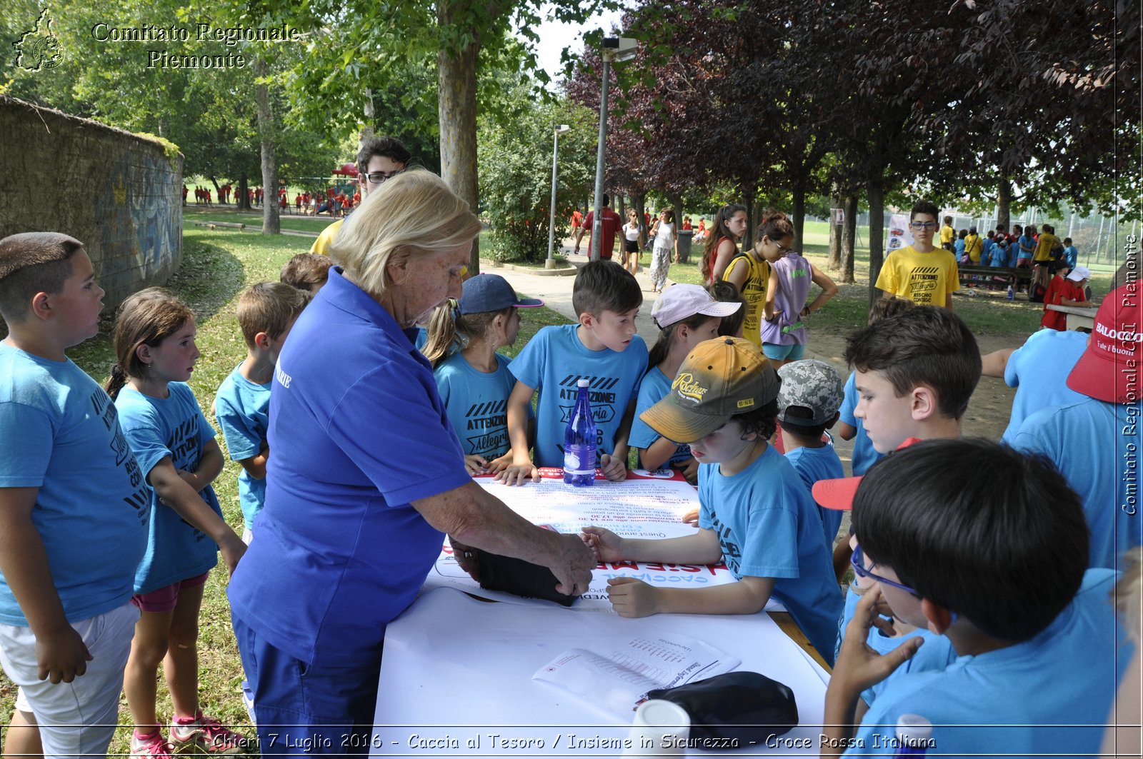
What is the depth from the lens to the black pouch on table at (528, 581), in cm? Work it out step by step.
Edge pixels: (479, 575), (578, 597)
Actual size across the line of sight ≈ 28.2 cm
Size in pixels = √((578 − 479)² + (597 − 575)²) = 101 px
Focal length ≈ 760 px
Distance from the camera = focal length × actual size / size in pixels = 760 × 28.2 / 101 = 212.2 cm
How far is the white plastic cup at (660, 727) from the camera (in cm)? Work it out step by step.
Edge pixels: (629, 729), (690, 728)
Actual size across the line of sight ≈ 10.8 cm
Size in pixels = √((690 − 629)² + (729 − 728)²) = 61 px
Distance from the camera = focal length × actual size / size in pixels = 760 × 10.8 / 61 = 134.6 cm
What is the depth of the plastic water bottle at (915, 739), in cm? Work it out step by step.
Edge pixels: (913, 713), (913, 757)
Actual size across the line of sight ≈ 6.4 cm
Size in pixels = 757 − 713 = 44 px
Distance from the camera = focal length × actual size / size in pixels = 760 × 6.4 / 44 = 110.5 cm
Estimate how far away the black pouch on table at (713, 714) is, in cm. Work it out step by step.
Edge pixels: (647, 694), (798, 721)
Actual size across the line of sight ≈ 30.7 cm
Size in pixels = √((798 − 647)² + (721 − 694)²) = 153 px
Distance from the camera = focal length × actual size / size in pixels = 760 × 30.7 / 153 = 152.5 cm
